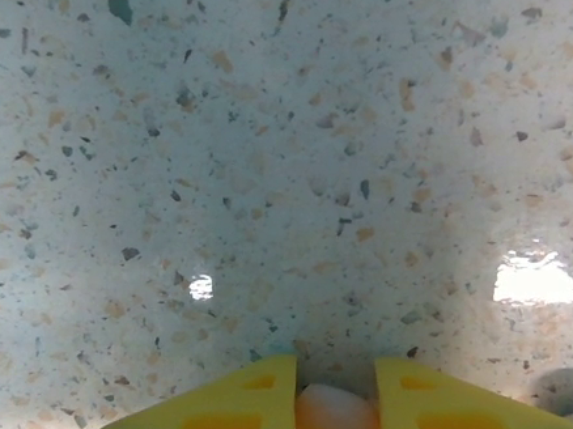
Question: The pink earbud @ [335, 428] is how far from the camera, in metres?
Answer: approx. 0.087 m

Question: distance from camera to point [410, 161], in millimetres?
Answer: approx. 79 mm

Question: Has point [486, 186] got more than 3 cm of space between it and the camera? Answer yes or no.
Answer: yes

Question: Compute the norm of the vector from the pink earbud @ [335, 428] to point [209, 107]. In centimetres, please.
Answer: approx. 5.7 cm

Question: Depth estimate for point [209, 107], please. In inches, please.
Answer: approx. 3.2 in

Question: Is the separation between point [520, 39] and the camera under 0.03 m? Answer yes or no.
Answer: no

